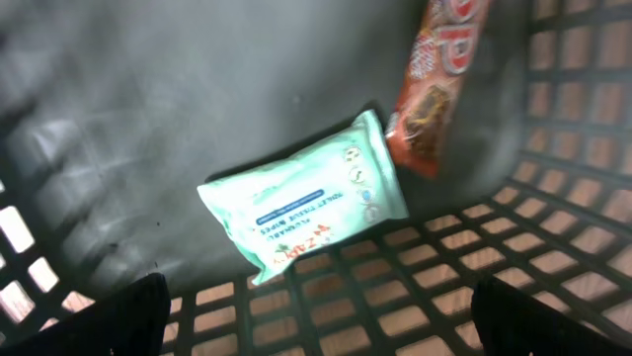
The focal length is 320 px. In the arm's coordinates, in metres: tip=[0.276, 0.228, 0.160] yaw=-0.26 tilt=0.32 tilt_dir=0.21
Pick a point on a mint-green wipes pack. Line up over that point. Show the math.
Mint-green wipes pack: pixel (299, 203)
Going straight down, the gripper lands at: (263, 174)
Gap right in the image: about 0.022 m
Gap up in the image: about -0.019 m
Image right, in the arm's axes = (cos(yaw), sin(yaw)) = (cos(-0.26), sin(-0.26)) = (0.966, -0.257)
Image up, in the arm's axes = (-sin(yaw), cos(yaw)) = (0.257, 0.966)
Move = gap right * image right + gap up * image up = 0.022 * (0.966, -0.257) + (-0.019) * (0.257, 0.966) = (0.016, -0.024) m
Goal = tip + move = (0.276, 0.228) + (0.016, -0.024) = (0.292, 0.204) m
Length of the move = sqrt(0.016^2 + (-0.024)^2) = 0.029 m
Already lined up (within 0.02 m)? 0.029 >= 0.02, so no
